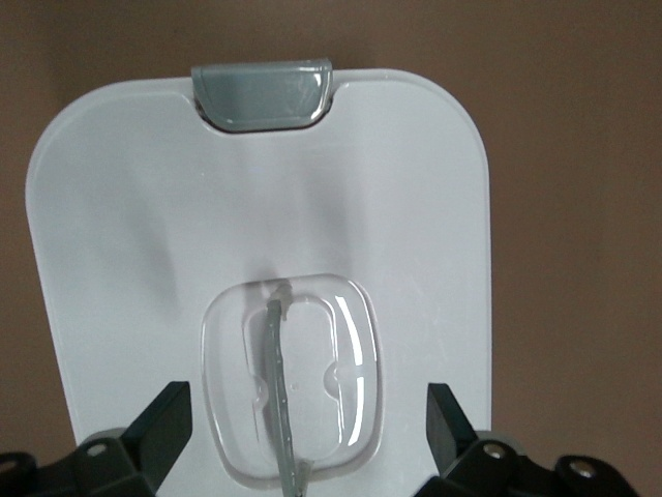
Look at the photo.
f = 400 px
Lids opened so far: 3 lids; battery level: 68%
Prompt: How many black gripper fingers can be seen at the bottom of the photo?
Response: There are two black gripper fingers.

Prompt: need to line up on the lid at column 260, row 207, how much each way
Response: 0.026 m left, then 0.081 m up

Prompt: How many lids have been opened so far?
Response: So far, 3 lids have been opened.

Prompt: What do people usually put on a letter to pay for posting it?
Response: A postage stamp.

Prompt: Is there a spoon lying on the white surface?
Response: No, there isn't.

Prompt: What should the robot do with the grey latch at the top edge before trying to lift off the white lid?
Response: Unclip it first.

